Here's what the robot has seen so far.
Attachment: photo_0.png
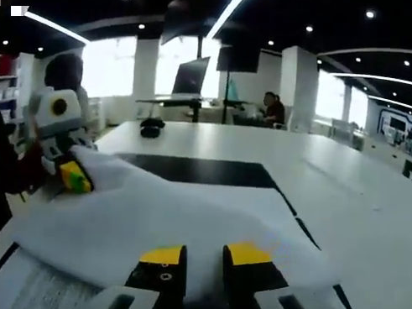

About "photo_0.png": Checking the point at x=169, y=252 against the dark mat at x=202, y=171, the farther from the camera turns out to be the dark mat at x=202, y=171.
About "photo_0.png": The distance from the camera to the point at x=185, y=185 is 265 mm.
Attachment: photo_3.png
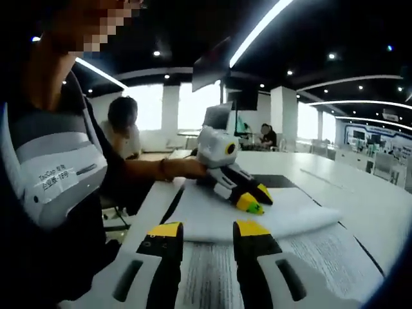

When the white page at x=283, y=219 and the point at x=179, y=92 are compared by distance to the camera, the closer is the white page at x=283, y=219.
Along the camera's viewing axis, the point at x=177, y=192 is 306 mm out.
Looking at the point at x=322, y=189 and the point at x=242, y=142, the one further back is the point at x=242, y=142.
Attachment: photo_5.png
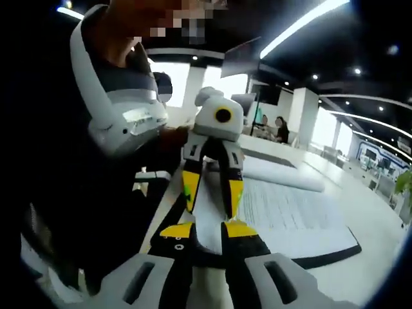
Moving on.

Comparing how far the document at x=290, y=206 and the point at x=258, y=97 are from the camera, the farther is the point at x=258, y=97.
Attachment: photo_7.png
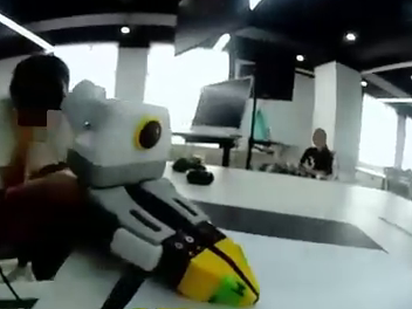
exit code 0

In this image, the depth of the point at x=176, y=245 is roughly 153 mm.
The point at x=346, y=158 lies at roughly 4171 mm from the camera.
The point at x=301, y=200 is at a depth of 525 mm.
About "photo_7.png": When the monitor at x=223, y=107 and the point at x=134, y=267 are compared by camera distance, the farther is the monitor at x=223, y=107.
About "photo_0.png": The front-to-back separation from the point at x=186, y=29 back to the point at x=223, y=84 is 3405 mm.
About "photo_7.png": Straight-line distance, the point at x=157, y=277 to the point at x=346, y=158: 4848 mm.
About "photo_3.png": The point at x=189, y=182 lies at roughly 362 mm from the camera.
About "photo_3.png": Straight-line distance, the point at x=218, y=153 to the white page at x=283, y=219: 177 mm.
